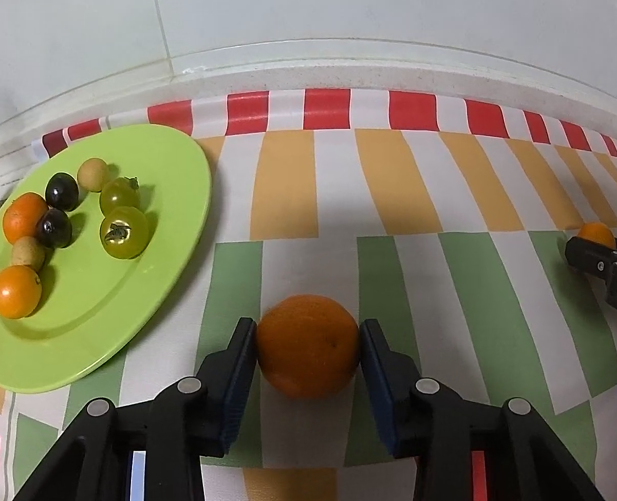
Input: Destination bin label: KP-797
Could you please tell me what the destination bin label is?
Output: KP-797
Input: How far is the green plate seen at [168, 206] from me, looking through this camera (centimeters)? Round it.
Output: ~17cm.
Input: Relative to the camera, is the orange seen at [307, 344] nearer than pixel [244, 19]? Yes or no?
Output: Yes.
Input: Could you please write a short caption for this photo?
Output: A black gripper holds a round fruit above a striped cloth beside a plate of small fruits.
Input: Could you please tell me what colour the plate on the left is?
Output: Light green
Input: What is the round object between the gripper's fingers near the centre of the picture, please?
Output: An orange fruit
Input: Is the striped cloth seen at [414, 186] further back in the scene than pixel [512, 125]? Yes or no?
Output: No.
